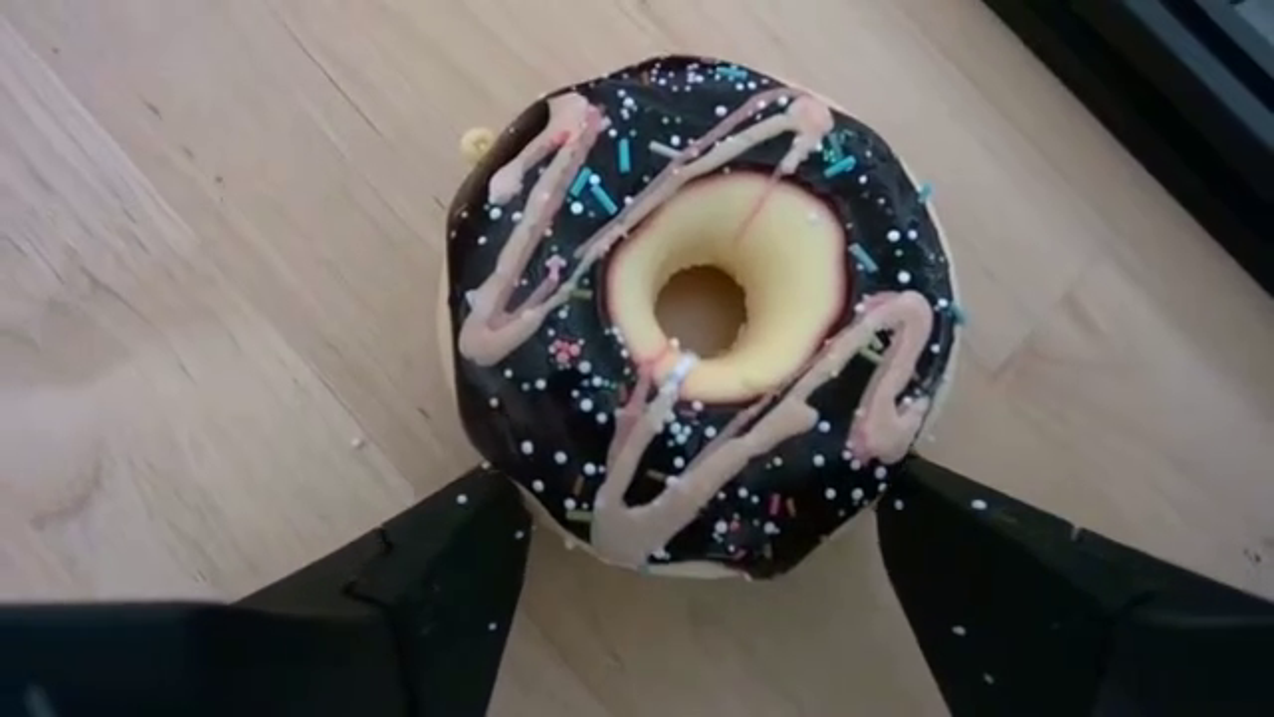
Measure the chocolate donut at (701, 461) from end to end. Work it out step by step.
Actual size ≈ 6.4 cm
Opposite edges: (476, 169), (905, 455)
Size in pixels = √((905 − 476)² + (455 − 169)²) = 516 px
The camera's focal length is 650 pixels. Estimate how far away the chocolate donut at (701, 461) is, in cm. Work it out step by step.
Depth = focal length × actual size / size in pixels = 650 × 6.4 / 516 = 8.1 cm
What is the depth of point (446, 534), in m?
0.072
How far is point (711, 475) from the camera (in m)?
0.074
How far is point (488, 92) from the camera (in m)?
0.116
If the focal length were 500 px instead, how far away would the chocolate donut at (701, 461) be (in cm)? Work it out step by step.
Depth = focal length × actual size / size in pixels = 500 × 6.4 / 516 = 6.2 cm
